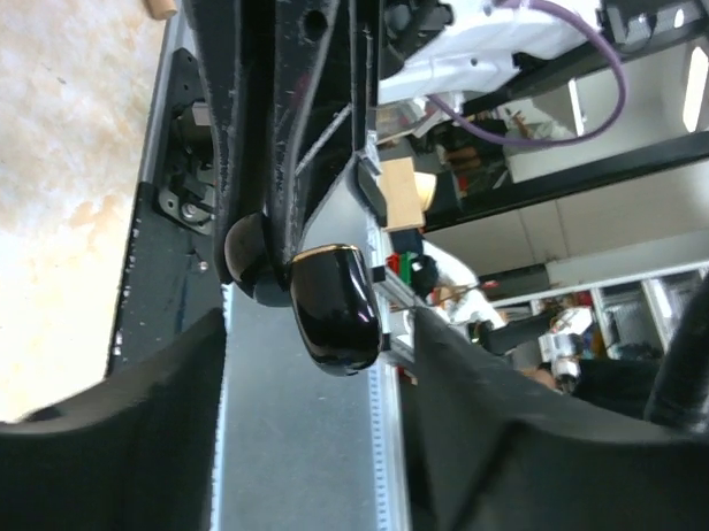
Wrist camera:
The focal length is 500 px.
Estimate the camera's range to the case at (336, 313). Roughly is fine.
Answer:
About 0.13 m from the camera.
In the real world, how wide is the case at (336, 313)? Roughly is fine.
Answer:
0.02 m
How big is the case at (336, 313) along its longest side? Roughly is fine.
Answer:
Around 0.03 m long.
